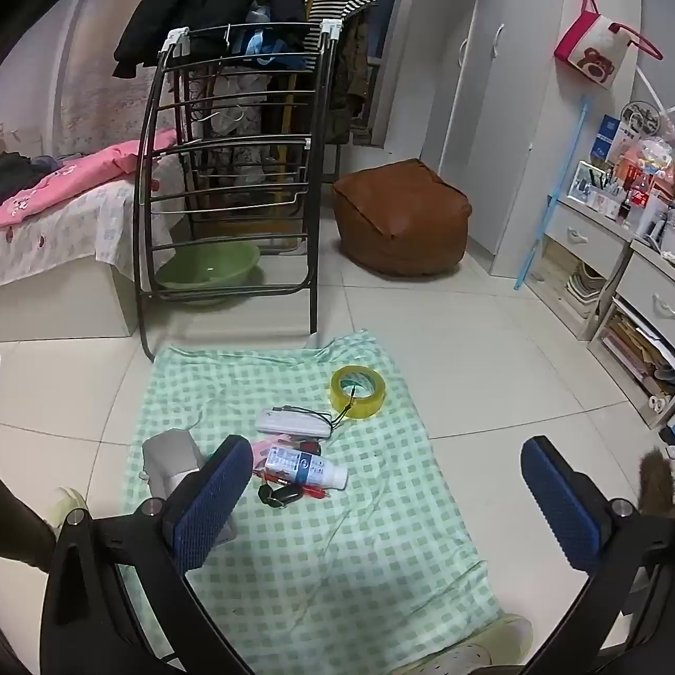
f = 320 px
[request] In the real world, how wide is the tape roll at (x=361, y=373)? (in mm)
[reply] about 101 mm
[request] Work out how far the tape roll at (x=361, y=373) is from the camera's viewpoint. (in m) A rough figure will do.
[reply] about 0.63 m
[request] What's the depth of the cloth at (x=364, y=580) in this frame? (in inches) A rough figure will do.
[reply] about 15 in
